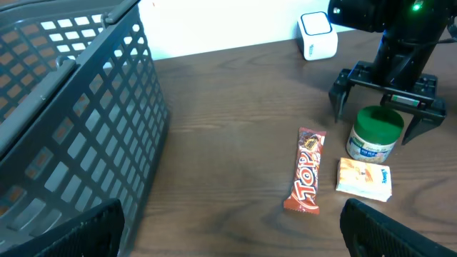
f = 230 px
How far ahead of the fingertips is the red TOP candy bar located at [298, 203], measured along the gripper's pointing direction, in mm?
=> 204 millimeters
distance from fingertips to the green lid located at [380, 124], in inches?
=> 14.0 inches
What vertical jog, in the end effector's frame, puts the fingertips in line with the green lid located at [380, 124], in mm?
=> 80 millimeters down
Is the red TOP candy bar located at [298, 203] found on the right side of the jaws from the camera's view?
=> Yes
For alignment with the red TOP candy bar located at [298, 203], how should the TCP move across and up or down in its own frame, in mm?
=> 108 millimeters to the right, 192 millimeters down
